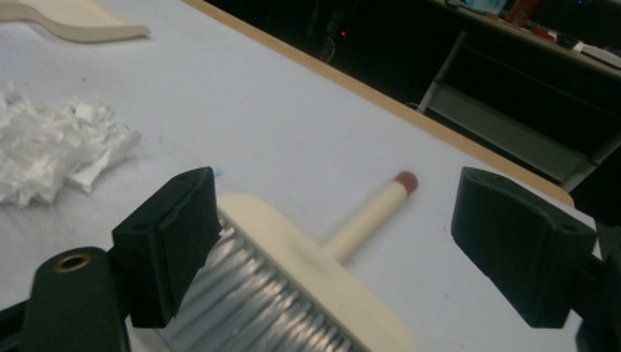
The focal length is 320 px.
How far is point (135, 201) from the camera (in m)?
0.222
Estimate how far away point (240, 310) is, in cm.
17.4
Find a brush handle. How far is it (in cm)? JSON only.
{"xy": [341, 245], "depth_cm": 24.1}
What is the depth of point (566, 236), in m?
0.064
